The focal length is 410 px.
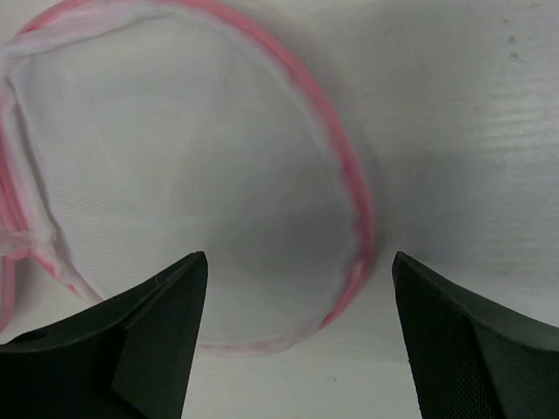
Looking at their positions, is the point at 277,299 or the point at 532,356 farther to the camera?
the point at 277,299

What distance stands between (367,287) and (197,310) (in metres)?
0.07

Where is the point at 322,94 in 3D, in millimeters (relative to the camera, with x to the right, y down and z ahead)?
(15, -39, 137)

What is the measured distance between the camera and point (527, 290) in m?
0.15

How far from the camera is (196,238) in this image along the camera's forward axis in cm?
17.8

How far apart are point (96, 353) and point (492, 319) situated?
0.08 m

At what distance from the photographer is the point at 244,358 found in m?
0.20

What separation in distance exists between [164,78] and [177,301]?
0.270 feet

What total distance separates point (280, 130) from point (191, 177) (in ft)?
0.14

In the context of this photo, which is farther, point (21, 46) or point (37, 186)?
point (37, 186)

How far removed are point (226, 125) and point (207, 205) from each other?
36 millimetres

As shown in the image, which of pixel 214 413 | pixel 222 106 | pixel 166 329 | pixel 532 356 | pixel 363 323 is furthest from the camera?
pixel 214 413

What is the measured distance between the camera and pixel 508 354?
6.6 centimetres

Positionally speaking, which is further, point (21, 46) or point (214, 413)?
point (214, 413)

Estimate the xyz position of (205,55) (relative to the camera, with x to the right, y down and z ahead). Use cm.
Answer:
(-2.6, -5.4, 14.2)

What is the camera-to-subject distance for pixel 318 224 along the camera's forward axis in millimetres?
159

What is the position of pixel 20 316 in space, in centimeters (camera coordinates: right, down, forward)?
(-14.9, 6.2, 23.9)

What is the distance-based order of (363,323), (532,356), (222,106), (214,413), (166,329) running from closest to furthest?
(532,356) → (166,329) → (222,106) → (363,323) → (214,413)

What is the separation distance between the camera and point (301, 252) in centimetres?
16.7

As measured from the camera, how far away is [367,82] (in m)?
0.13

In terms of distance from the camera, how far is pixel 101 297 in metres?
0.21

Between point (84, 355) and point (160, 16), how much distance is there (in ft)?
0.38

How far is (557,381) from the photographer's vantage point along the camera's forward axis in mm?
53
